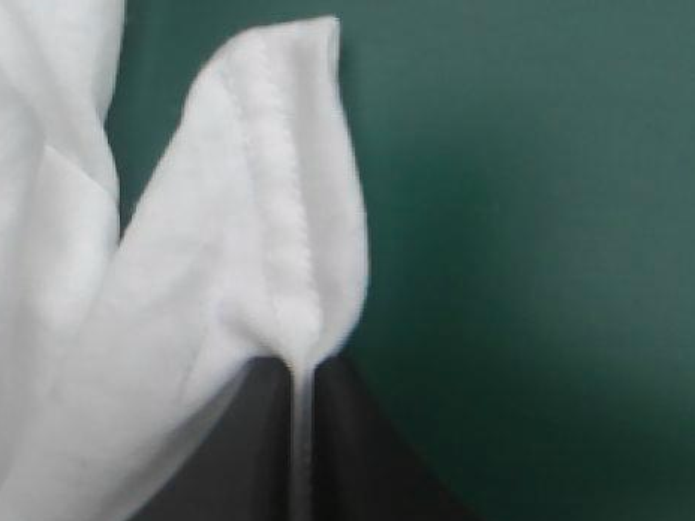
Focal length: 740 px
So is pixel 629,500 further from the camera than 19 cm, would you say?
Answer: no
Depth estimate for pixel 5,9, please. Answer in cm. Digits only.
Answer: 12.1
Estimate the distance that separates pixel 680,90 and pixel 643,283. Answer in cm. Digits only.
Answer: 2.9
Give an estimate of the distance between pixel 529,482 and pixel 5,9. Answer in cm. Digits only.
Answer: 11.6
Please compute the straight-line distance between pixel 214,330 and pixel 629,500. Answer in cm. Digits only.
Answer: 7.0
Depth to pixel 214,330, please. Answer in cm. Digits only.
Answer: 12.1
